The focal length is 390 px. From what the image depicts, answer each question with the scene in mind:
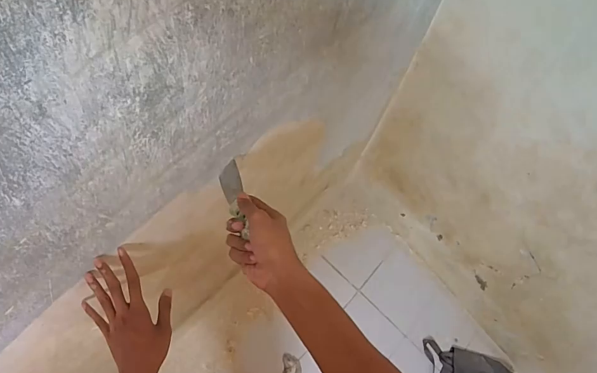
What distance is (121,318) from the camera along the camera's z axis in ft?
1.546

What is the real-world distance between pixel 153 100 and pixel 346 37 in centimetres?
38.4

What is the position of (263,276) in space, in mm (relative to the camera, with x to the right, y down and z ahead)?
(-39, 104, 445)

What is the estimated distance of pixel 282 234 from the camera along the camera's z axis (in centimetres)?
46.6

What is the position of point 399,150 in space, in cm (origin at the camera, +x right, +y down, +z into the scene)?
(40.1, -14.4, 149.7)

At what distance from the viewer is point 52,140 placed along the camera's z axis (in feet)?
0.845

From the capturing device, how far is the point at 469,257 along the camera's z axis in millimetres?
1546

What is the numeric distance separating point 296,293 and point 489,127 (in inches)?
38.04

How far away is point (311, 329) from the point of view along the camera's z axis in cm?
43.1

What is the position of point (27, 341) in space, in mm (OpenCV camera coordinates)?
(-387, 223, 434)

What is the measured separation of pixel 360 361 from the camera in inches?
16.51

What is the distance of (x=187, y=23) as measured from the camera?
0.299 meters

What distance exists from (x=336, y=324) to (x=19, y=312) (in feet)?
1.277

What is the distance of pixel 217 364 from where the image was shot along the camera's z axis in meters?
1.402

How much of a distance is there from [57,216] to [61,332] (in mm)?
328

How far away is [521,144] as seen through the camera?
1.050m
